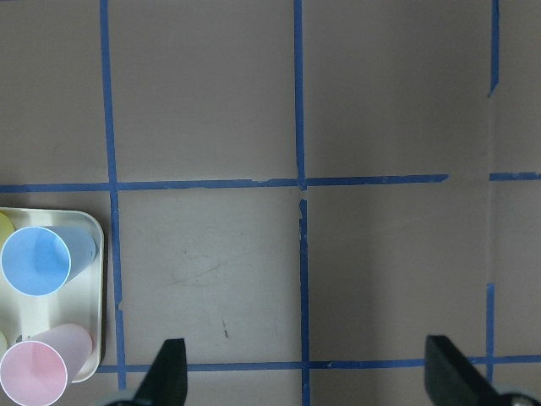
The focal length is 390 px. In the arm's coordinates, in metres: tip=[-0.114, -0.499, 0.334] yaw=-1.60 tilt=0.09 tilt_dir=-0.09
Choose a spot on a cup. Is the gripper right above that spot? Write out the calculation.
Cup: pixel (42, 258)
Going straight down, the gripper lands at: (283, 243)
Offset right in the image ≈ -0.292 m
Offset up in the image ≈ -0.010 m
Image right, in the arm's axes = (cos(yaw), sin(yaw)) = (cos(-1.60), sin(-1.60)) = (-0.029, -1.000)
Image up, in the arm's axes = (-sin(yaw), cos(yaw)) = (1.000, -0.029)
Move = offset right · image right + offset up · image up = -0.292 · (-0.029, -1.000) + (-0.010) · (1.000, -0.029) = (-0.002, 0.292) m
New position = tip + move = (-0.114, -0.499) + (-0.002, 0.292) = (-0.116, -0.207) m
Length of the move = √((-0.002)² + 0.292²) = 0.292 m
Lined up (within 0.02 m)? 0.292 ≥ 0.02, so no
